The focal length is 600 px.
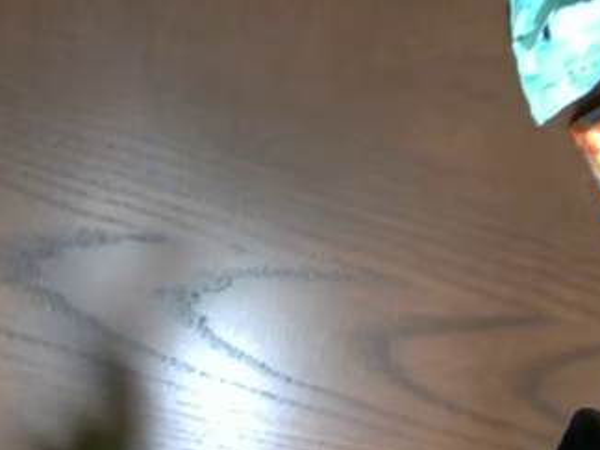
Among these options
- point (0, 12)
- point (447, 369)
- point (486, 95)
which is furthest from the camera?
point (447, 369)

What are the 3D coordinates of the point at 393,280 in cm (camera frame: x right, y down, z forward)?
(5.1, 3.1, 33.5)

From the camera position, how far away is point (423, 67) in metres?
0.301

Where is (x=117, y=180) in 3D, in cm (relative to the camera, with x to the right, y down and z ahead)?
(-9.4, -2.3, 30.4)

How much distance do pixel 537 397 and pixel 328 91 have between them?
22.3 centimetres

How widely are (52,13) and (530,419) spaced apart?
350 mm

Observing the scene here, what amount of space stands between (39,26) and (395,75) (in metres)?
0.173

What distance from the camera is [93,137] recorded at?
0.973 feet

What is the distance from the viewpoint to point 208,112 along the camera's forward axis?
0.978ft

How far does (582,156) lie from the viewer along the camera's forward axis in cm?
32.2

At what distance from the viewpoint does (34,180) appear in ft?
0.984

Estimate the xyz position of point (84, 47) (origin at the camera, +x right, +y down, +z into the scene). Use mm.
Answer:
(-104, -85, 283)

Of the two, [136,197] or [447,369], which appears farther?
[447,369]

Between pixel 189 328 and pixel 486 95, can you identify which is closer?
pixel 486 95

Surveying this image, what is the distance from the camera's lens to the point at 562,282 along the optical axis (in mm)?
344

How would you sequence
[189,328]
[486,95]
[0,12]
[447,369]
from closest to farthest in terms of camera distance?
[0,12] → [486,95] → [189,328] → [447,369]

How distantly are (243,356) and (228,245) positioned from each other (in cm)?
6.8

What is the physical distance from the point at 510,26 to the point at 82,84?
211 mm

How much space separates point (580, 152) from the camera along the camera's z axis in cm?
32.2

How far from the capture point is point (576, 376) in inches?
14.35

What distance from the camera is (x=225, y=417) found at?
35.2cm

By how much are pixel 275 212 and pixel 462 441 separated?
7.38 inches

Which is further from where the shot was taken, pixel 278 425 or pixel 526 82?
pixel 278 425
